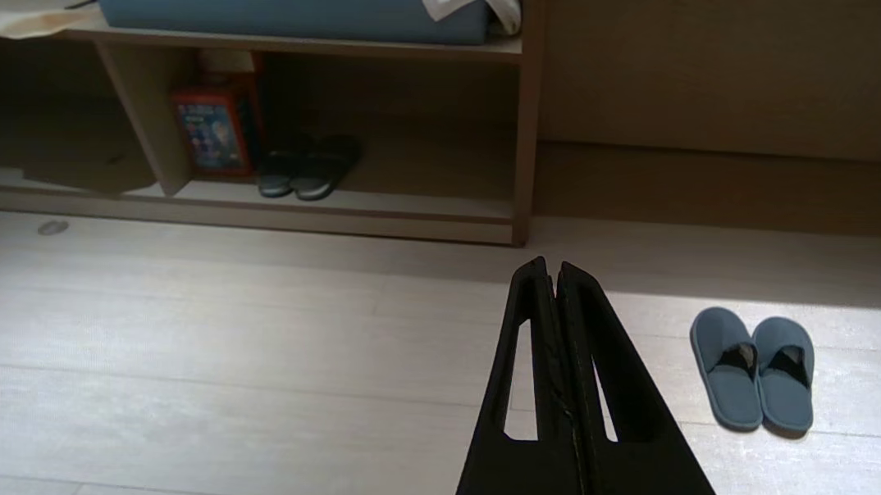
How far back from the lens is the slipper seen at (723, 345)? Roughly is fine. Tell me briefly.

Estimated at 95 cm.

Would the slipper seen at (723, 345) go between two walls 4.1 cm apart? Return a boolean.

False

